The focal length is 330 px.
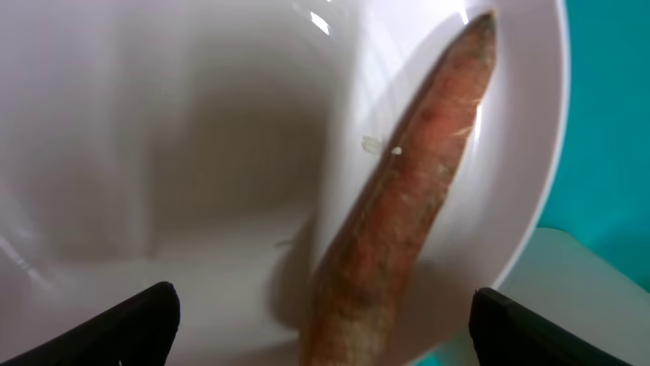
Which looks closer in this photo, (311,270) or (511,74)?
(511,74)

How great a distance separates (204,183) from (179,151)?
1.3 centimetres

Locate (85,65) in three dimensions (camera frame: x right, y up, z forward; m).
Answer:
(-0.069, 0.034, 0.093)

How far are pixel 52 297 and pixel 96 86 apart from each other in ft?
0.241

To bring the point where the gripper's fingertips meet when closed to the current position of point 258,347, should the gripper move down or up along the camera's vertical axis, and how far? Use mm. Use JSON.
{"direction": "down", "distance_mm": 30}

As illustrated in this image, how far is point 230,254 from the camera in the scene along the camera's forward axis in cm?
11.8

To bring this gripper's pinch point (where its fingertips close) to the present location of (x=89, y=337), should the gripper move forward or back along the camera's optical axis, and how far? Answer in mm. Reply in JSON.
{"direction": "back", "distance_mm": 33}

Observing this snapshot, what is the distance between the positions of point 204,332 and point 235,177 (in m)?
0.064

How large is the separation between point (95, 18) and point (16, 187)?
58mm

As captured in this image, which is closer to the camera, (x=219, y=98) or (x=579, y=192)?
(x=219, y=98)

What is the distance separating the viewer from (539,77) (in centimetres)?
9.2

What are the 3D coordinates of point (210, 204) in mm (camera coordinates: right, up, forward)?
(-39, -7, 111)

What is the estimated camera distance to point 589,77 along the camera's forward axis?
0.113m

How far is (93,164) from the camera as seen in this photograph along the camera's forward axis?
0.336 feet

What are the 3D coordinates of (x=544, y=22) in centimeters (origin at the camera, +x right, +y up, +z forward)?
(5.7, 4.2, 8.5)

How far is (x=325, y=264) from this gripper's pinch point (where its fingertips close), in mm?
27

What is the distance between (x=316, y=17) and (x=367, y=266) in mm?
75

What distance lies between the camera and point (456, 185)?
11.3 centimetres

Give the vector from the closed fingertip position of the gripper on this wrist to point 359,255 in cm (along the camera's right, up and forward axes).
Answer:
(1.1, 1.2, 0.5)

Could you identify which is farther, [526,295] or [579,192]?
[579,192]

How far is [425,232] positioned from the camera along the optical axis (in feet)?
0.331

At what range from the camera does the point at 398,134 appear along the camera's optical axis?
10.9 cm

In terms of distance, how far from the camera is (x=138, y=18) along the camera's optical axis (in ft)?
0.299

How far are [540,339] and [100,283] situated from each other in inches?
5.21

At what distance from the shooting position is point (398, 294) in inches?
4.05
